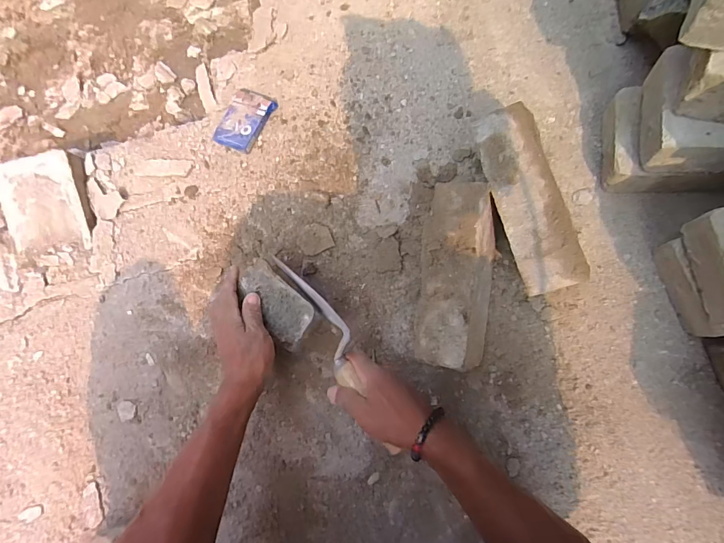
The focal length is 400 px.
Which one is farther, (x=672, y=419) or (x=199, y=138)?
(x=199, y=138)

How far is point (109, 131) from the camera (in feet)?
2.26

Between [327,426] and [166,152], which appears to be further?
[166,152]

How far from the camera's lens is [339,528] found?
0.49 meters

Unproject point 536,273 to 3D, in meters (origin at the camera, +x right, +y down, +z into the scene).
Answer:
(0.186, 0.002, 0.421)

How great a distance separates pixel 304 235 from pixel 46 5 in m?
0.70

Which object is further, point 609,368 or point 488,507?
point 609,368

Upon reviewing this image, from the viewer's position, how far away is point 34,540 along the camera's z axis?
48.9cm

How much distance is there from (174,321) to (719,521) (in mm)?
685

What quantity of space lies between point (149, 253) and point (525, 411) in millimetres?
561

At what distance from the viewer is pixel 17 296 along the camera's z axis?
1.831 feet

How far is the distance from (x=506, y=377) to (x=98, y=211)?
2.041 ft

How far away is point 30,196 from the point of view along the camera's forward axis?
0.56 m

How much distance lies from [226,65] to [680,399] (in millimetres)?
770

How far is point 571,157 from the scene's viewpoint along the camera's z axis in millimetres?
506

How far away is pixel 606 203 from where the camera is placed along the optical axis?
0.49m

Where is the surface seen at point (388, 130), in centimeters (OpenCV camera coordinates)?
(4.0, -21.4, 59.9)

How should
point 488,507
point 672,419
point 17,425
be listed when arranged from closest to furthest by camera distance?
point 488,507
point 672,419
point 17,425

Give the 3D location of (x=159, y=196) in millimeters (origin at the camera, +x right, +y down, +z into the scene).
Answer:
(-304, -112, 594)

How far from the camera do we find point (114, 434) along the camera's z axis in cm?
51.7

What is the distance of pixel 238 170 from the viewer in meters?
0.60

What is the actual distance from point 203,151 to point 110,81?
0.28m

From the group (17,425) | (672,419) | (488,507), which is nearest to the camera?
(488,507)
